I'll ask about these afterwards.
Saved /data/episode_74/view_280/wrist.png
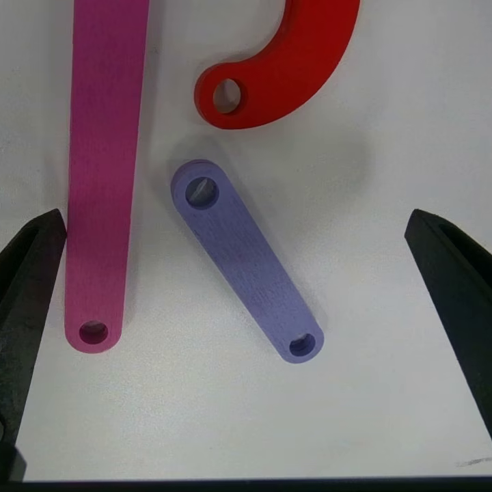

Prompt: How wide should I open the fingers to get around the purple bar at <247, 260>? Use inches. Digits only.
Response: 0.7

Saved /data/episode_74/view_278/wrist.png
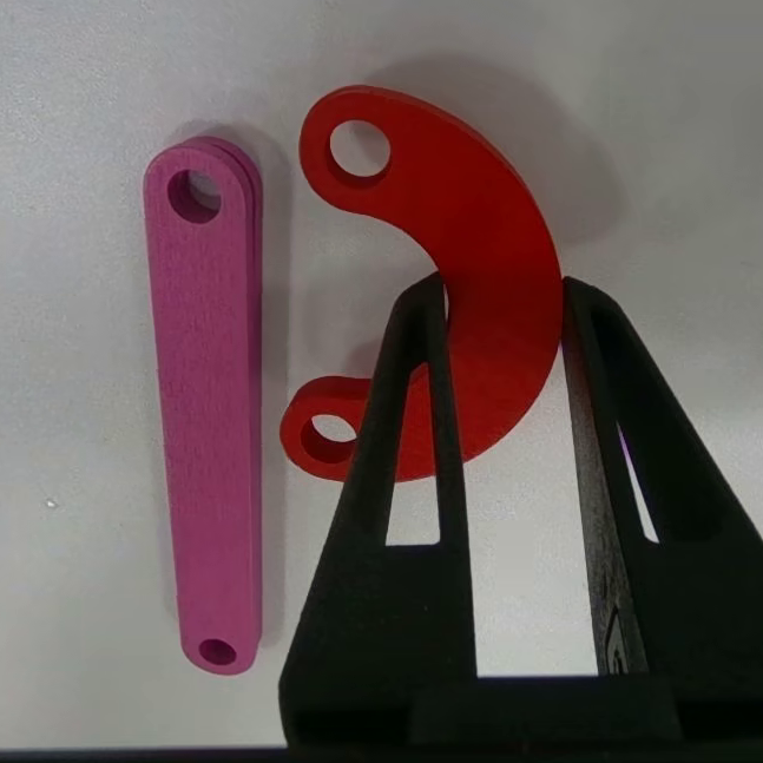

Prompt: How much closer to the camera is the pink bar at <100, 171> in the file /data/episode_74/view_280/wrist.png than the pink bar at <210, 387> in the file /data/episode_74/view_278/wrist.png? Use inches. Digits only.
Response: 0.8

